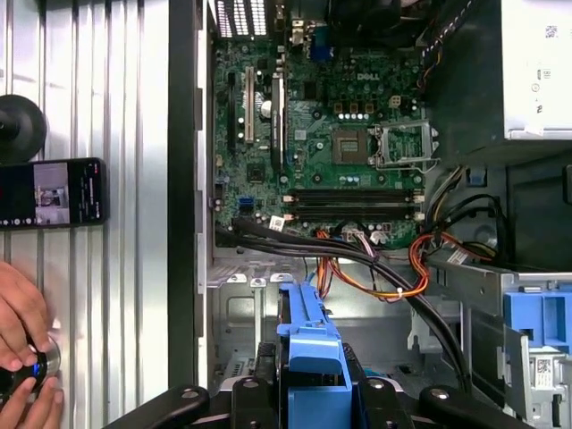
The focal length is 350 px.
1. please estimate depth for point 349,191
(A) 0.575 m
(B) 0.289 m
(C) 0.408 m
C
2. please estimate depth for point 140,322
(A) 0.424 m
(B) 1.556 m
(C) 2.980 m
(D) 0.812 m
A
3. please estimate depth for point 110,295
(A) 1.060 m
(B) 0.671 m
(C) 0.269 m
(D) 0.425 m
D
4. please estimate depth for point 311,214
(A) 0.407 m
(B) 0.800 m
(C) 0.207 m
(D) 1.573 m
A
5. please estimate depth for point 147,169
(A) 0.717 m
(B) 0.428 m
B
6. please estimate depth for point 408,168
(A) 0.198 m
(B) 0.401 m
B
